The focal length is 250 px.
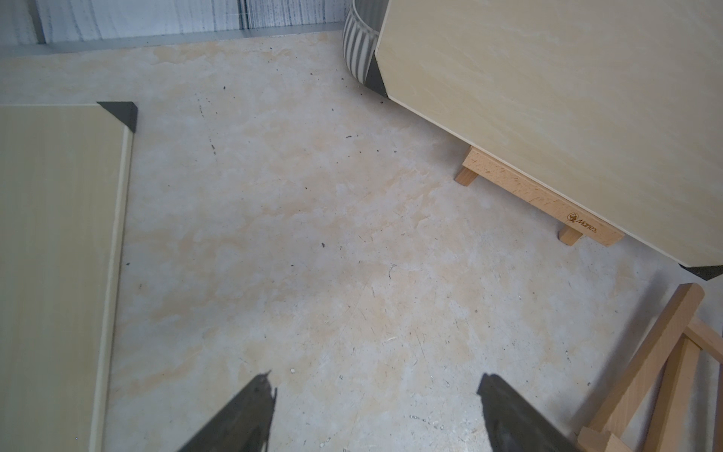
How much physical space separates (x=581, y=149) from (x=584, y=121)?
0.084 ft

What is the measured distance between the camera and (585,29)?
0.627 feet

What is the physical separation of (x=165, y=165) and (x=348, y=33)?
0.800ft

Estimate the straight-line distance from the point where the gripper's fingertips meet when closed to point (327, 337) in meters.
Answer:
0.156

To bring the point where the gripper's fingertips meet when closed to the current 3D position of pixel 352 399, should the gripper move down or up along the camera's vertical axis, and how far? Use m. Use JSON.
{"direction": "down", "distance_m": 0.085}

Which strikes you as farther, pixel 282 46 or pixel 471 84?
pixel 282 46

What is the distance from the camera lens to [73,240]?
22.5 centimetres

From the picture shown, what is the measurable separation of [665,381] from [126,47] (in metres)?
0.719

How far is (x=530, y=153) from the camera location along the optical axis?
0.260m

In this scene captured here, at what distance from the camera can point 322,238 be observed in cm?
27.0

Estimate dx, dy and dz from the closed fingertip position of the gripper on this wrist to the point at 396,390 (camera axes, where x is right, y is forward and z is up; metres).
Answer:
(0.025, 0.142, -0.082)

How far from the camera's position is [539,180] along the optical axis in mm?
273

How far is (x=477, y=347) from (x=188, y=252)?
0.994 feet

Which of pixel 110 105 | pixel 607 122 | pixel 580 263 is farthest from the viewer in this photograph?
pixel 580 263

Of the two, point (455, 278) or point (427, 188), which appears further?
point (427, 188)

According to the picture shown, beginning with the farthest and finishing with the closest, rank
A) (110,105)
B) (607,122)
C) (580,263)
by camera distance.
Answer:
(580,263) → (110,105) → (607,122)

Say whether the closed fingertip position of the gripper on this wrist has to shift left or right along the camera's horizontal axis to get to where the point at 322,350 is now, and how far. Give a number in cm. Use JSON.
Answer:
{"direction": "left", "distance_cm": 4.5}

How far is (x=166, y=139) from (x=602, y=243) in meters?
0.496

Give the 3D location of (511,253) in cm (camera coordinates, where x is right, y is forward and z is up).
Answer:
(17.1, 30.7, -1.6)

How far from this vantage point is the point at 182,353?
216 millimetres

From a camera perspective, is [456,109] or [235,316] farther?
[456,109]

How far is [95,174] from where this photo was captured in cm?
24.6

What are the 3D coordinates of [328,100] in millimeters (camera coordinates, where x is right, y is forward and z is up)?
(-54, 329, 169)

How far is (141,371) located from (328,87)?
1.134 ft

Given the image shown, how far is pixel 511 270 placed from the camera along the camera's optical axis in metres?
0.299

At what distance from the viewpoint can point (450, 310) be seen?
0.271 m

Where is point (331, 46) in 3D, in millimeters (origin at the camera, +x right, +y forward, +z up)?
(-54, 360, 258)
